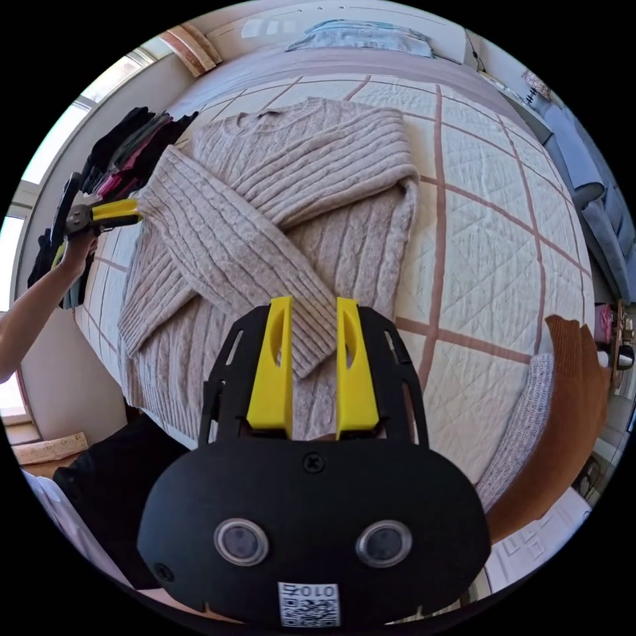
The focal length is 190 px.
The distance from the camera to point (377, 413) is 63 millimetres.
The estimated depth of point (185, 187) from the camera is 187 millimetres.
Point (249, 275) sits 156 millimetres from the camera.
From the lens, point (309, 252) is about 161 millimetres away.
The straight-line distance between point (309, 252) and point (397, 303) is 92 millimetres.
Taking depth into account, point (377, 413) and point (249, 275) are 147 millimetres apart.
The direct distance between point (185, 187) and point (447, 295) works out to 365 millimetres.
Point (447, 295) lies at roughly 148 millimetres from the camera.
